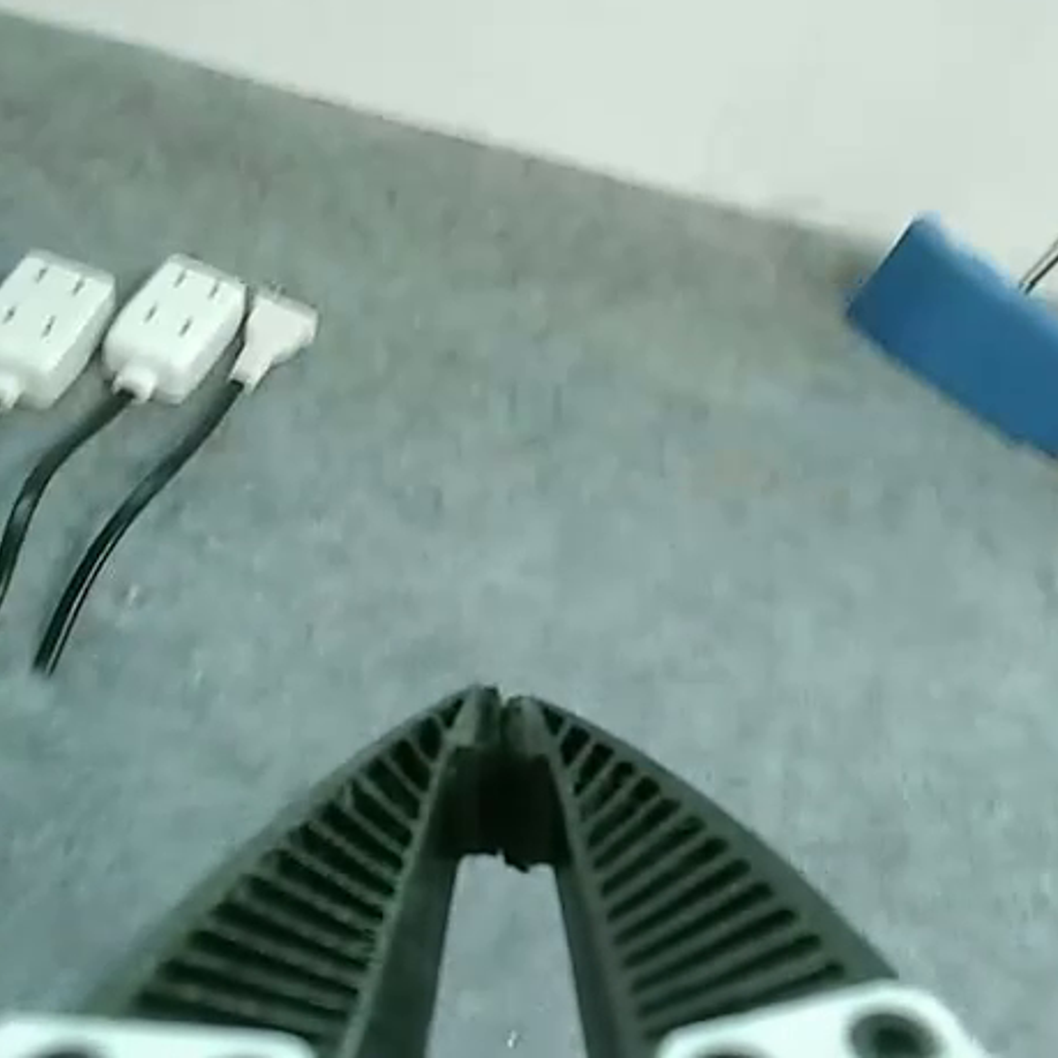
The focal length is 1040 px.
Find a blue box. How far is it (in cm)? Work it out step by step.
Position in the image: (1013, 363)
Opposite edges: (985, 423), (1050, 307)
Apparent span = √((1050 - 985)² + (423 - 307)²) = 133 px
Physical span ≈ 6.0 cm
Depth = focal length × physical span / apparent span = 1040 × 6.0 / 133 = 46.9 cm
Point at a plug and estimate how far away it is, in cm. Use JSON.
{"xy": [273, 319], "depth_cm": 36.7}
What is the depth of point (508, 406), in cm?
38.6
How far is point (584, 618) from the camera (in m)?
0.34
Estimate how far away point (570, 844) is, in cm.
9.9
